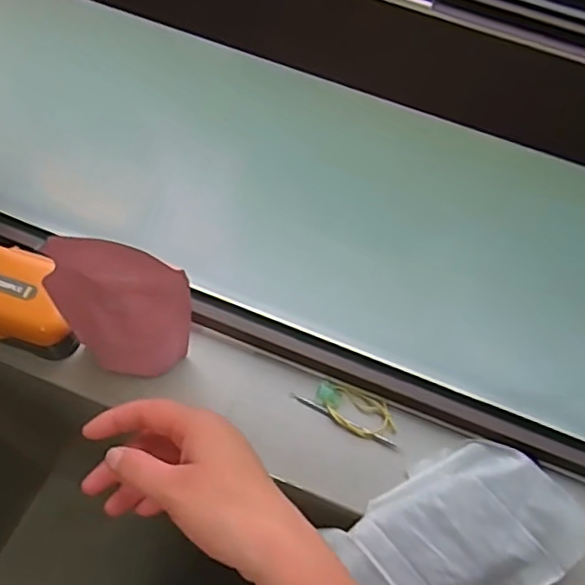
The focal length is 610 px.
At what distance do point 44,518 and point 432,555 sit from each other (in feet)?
3.796

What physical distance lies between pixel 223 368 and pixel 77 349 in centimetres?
13.9

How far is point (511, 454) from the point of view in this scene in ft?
1.764

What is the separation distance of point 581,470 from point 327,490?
0.255 meters

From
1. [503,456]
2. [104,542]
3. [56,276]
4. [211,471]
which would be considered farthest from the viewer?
[104,542]

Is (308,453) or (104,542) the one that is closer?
(308,453)

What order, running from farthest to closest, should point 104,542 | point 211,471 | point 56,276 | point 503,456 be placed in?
point 104,542, point 503,456, point 56,276, point 211,471

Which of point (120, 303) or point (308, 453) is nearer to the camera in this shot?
point (120, 303)

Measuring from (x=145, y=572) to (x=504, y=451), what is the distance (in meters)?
1.047

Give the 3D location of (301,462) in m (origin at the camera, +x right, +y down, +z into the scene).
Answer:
(0.008, 0.151, 0.541)

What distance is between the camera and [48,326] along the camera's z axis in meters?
0.547

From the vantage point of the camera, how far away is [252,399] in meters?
0.566

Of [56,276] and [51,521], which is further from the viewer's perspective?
[51,521]

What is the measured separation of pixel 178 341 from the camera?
1.769ft

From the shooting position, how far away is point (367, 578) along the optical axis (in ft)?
1.588

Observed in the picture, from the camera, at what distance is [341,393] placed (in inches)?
22.46

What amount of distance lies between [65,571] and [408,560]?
1132 mm

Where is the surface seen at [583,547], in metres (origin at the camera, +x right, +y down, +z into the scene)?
(0.237, 0.208, 0.497)

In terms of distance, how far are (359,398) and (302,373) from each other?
0.058m

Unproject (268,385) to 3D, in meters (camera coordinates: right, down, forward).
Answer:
(-0.023, 0.087, 0.574)

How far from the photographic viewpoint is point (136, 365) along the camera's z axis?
55.0 centimetres

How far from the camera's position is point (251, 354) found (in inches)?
23.15

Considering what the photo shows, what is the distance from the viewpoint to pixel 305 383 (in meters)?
0.575
